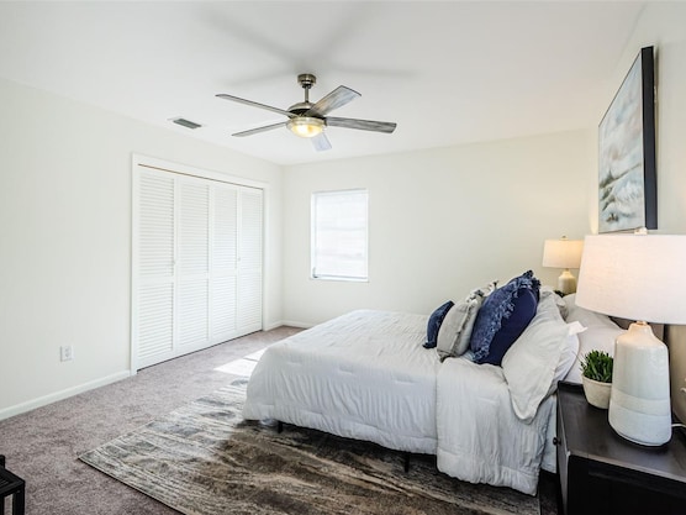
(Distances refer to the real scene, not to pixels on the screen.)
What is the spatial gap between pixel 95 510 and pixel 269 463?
2.84ft

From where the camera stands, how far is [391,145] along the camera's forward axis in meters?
4.36

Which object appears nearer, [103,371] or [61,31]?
[61,31]

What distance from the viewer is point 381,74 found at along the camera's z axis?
256 cm

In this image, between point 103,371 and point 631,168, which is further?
point 103,371

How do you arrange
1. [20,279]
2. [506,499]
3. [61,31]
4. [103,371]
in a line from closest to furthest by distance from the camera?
[506,499]
[61,31]
[20,279]
[103,371]

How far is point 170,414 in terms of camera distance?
272 centimetres

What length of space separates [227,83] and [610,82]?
2895 millimetres

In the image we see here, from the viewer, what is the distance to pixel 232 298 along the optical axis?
4815mm

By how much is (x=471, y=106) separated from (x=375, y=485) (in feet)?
10.1

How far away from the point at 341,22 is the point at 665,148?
173 cm

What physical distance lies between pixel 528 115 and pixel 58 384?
492 centimetres

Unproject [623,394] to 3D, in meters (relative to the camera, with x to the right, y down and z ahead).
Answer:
(0.95, 0.46, 1.15)

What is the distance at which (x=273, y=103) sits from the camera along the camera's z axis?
121 inches

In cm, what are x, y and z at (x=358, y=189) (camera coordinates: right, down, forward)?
(23, -98, 498)

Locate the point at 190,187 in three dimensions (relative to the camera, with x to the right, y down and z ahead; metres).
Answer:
(-1.80, -0.84, 4.15)

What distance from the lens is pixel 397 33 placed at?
2.06 m

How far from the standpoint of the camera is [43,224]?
9.59 feet

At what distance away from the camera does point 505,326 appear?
2.03m

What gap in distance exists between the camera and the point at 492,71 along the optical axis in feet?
8.08

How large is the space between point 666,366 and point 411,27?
202 centimetres

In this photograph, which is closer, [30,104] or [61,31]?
[61,31]

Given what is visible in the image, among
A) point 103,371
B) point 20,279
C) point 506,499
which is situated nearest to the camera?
point 506,499
